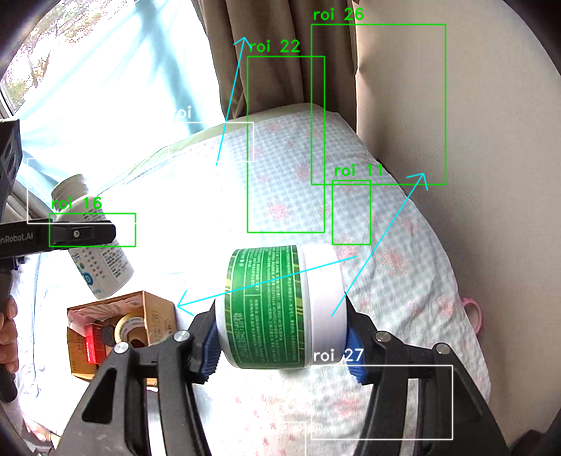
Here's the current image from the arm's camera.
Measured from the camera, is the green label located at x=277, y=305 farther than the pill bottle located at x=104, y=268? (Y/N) N
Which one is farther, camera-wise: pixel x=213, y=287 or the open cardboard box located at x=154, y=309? The more distant is pixel x=213, y=287.
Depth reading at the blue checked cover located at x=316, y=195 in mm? 445 millimetres.
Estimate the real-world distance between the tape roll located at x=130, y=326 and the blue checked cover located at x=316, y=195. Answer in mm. Somewhere around 478 millimetres.
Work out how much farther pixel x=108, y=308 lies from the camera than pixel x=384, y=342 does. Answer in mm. 261 millimetres, approximately.
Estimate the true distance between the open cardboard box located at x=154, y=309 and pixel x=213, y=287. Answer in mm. The distance is about 123 millimetres.
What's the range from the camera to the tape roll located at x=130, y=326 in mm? 329 millimetres or so.
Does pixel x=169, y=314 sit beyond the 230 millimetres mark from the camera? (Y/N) Y
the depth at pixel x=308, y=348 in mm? 84 millimetres from the camera.
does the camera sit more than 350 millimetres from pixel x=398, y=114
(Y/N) Y
